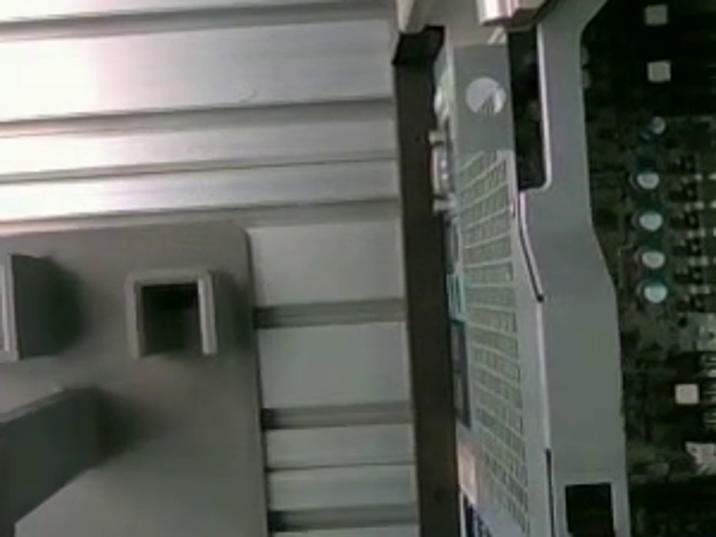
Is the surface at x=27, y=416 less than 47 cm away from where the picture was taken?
Yes.

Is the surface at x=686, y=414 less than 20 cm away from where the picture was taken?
No.

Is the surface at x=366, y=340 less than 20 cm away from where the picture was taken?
No.

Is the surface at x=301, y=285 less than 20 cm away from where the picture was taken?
No.

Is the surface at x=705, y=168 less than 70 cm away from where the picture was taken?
Yes.

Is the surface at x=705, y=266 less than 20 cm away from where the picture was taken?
No.

